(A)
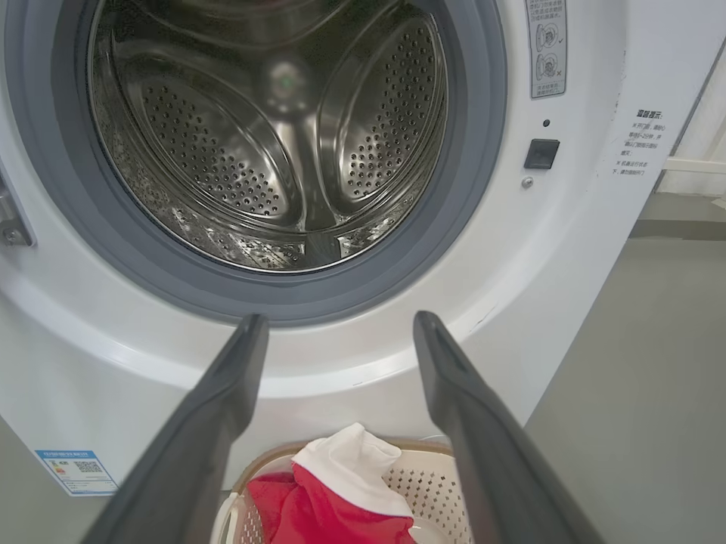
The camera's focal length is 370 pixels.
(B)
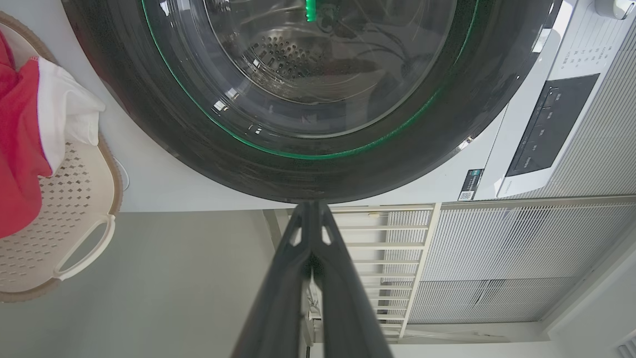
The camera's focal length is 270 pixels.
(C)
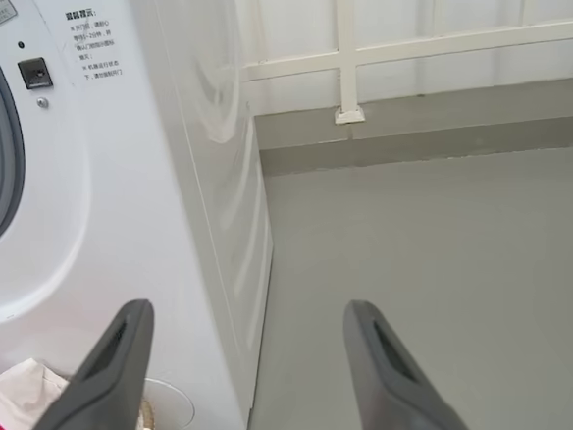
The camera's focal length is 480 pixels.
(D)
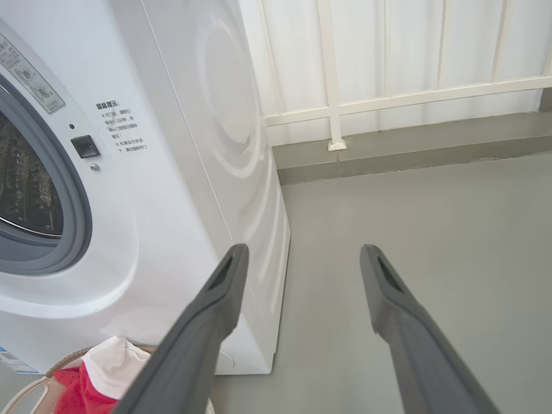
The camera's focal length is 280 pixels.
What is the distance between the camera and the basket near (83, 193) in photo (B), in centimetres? 40.8 cm
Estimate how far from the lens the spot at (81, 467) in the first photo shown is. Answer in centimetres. 43.0 cm
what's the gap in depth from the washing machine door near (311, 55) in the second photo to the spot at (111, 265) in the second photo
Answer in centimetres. 22.8 cm
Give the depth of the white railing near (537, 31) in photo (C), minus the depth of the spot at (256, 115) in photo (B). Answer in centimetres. 84.2 cm
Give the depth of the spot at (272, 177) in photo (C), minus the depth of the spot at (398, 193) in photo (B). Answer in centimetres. 77.5 cm
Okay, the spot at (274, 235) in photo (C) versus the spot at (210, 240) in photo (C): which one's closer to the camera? The spot at (210, 240) in photo (C)
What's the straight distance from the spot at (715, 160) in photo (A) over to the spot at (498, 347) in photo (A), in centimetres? 165.1 cm
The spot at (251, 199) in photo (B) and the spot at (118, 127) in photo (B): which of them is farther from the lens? The spot at (251, 199) in photo (B)
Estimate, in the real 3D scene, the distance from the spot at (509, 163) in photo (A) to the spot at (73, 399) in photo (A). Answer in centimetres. 47.2 cm
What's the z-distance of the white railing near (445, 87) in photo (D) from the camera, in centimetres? 107.6 cm
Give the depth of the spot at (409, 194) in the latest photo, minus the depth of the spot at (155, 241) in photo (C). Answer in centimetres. 49.1 cm
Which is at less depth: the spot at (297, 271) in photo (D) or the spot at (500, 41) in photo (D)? The spot at (297, 271) in photo (D)
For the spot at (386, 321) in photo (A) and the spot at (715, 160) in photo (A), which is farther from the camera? The spot at (715, 160) in photo (A)
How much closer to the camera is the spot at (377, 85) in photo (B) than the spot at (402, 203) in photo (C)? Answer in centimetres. 69.9 cm
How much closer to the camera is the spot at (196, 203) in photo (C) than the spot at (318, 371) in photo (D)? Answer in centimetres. 7.5 cm
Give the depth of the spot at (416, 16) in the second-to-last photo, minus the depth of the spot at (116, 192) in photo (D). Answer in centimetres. 89.9 cm
